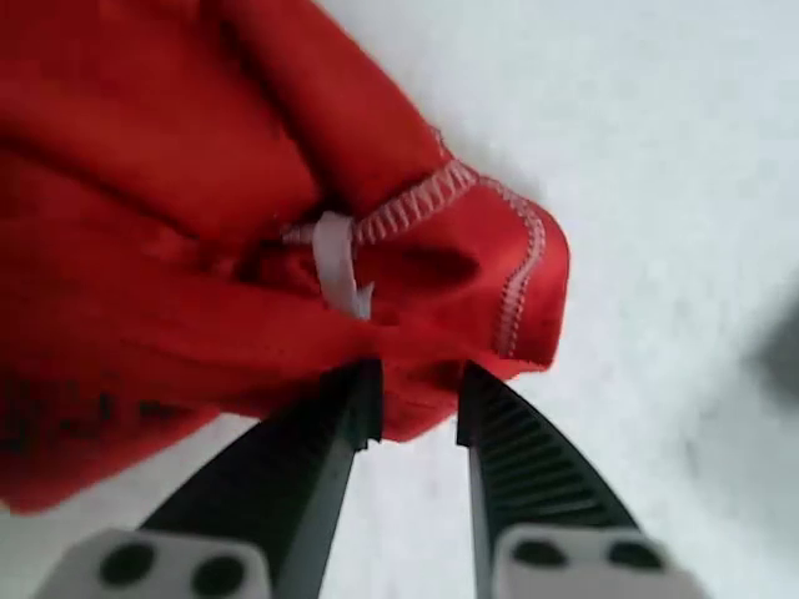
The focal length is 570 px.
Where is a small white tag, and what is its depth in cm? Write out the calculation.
Position in the image: (333, 265)
Endpoints: (323, 215), (356, 317)
Size in the image = sqrt((356 - 323)**2 + (317 - 215)**2) = 107 px
Actual size ~ 2.4 cm
Distance from the camera = focal length * actual size / size in the image = 570 * 2.4 / 107 = 12.8 cm
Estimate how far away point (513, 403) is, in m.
0.117
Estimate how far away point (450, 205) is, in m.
0.123
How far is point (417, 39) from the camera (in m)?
0.149
